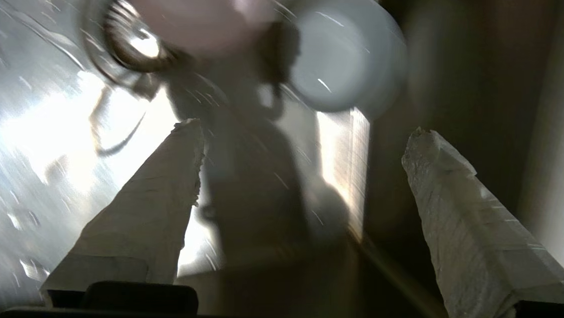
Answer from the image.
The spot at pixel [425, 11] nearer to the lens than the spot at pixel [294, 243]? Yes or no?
Yes
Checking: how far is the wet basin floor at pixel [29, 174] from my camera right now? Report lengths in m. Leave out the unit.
0.299
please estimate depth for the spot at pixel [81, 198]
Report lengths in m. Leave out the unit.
0.317
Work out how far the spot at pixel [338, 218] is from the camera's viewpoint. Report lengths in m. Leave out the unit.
0.400
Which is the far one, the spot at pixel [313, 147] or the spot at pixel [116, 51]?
spot at pixel [313, 147]
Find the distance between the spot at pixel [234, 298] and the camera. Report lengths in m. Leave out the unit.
0.358
